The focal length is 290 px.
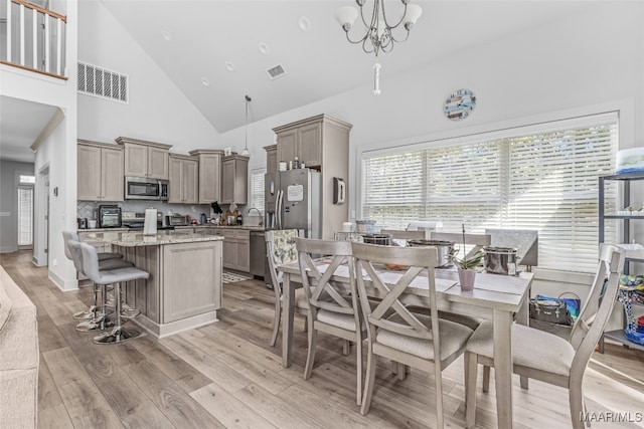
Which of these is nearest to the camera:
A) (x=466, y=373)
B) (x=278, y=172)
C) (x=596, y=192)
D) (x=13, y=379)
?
(x=13, y=379)

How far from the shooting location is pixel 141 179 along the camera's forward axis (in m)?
5.62

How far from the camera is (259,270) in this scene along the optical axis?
5.08 meters

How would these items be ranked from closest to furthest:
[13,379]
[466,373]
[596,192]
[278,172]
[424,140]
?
[13,379] < [466,373] < [596,192] < [424,140] < [278,172]

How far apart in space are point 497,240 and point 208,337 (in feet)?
10.0

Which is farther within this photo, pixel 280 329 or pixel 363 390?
pixel 280 329

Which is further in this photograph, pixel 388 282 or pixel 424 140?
pixel 424 140

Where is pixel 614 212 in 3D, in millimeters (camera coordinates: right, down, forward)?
(2773, -19, 2773)

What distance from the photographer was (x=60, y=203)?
4598 millimetres

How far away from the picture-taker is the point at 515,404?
185cm

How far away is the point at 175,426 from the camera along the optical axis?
163 cm

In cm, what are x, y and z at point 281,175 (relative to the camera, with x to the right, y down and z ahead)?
(-67, -65, 481)

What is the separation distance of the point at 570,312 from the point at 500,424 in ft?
6.47

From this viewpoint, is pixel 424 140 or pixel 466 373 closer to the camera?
pixel 466 373

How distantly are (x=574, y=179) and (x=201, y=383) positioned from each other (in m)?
3.84

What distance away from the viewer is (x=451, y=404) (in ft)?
6.05

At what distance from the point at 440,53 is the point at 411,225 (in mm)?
2219

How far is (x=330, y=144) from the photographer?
4.50m

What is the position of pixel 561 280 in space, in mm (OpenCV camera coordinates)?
(2467, 683, 3006)

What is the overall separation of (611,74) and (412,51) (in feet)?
6.68

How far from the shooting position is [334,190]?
15.1 feet

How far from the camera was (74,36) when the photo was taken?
438 centimetres

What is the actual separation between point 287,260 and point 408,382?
1619 millimetres
